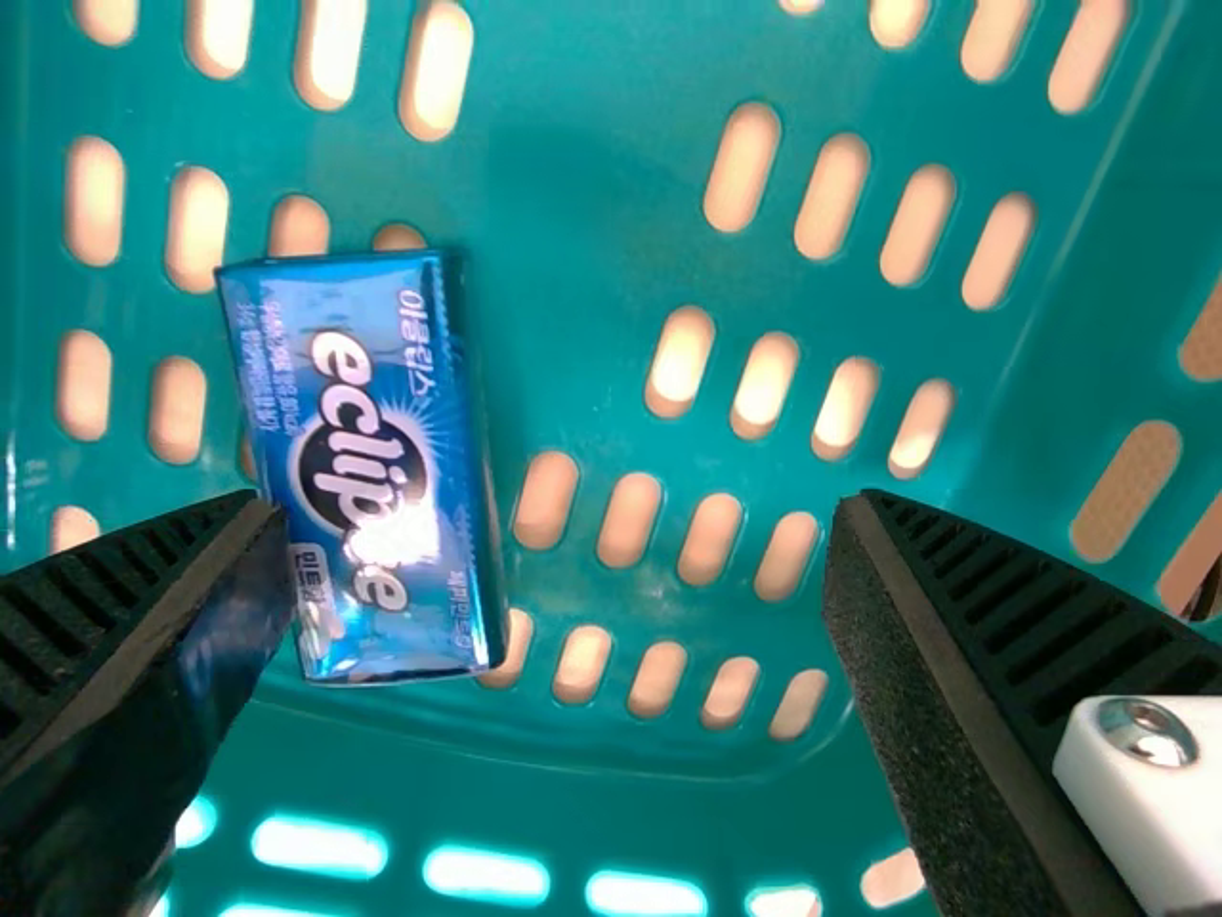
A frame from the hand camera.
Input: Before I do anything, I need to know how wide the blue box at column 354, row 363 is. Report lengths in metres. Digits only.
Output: 0.035
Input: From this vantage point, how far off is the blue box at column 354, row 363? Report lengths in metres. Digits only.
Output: 0.115
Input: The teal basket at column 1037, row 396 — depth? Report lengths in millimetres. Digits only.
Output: 146
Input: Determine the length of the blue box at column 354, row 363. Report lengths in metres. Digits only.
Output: 0.072
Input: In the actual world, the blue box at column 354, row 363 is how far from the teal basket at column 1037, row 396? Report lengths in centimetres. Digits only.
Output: 12.8
